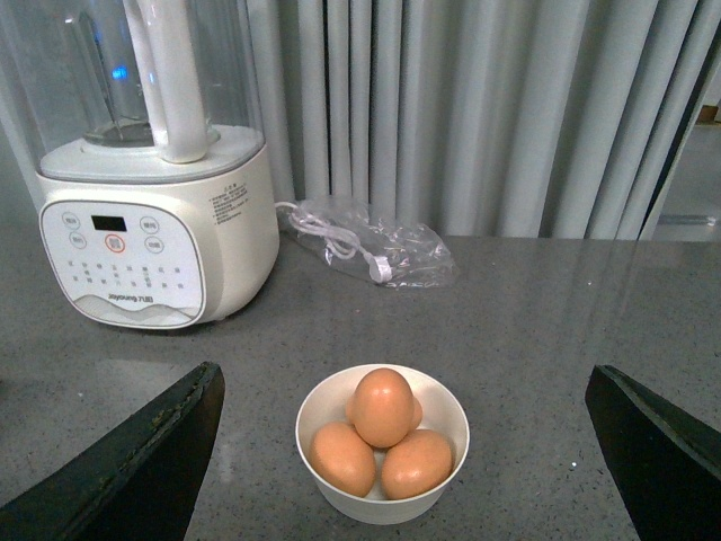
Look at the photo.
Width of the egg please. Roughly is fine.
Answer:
5 cm
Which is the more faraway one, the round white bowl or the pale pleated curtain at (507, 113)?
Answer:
the pale pleated curtain
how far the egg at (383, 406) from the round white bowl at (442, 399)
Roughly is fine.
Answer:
6 cm
